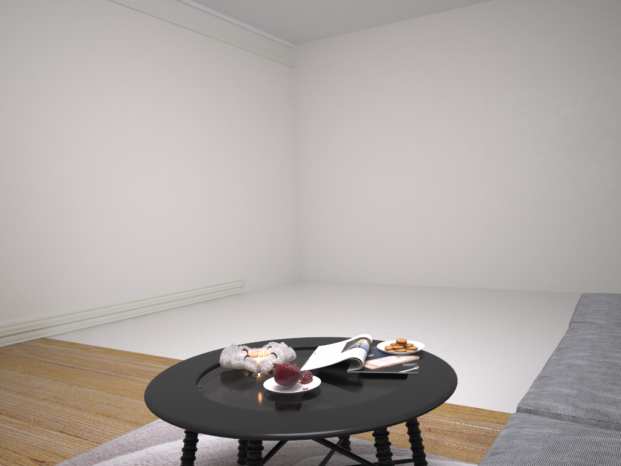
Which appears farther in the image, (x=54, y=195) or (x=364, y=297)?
(x=364, y=297)

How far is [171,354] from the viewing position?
3701mm

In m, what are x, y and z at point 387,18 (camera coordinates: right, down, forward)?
(0.66, -2.56, 6.40)

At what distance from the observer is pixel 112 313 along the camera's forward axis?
485cm

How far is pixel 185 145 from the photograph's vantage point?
565cm

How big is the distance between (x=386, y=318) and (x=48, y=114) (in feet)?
10.8

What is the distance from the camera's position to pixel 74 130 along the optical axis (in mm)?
4575

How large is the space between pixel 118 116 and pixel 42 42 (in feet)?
2.81

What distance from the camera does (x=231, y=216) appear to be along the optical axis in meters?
6.25

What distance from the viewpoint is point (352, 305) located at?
5362 mm

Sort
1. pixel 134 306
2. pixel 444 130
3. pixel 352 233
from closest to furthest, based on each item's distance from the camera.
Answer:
1. pixel 134 306
2. pixel 444 130
3. pixel 352 233

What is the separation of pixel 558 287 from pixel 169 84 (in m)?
4.59

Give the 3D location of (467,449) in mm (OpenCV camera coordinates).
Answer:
(525, 839, 2084)

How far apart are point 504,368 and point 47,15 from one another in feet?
14.4

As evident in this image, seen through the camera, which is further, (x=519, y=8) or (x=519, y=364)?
(x=519, y=8)

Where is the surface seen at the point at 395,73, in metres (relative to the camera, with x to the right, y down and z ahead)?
(0.78, -1.97, 6.59)

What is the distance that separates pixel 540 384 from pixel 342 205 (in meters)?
5.61

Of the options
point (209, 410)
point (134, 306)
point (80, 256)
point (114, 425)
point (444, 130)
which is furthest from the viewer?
point (444, 130)

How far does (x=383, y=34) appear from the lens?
261 inches

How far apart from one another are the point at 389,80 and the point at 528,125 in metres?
1.78

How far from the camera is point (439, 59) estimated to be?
6.29m

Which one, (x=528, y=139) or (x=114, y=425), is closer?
(x=114, y=425)

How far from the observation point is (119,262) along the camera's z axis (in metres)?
4.94
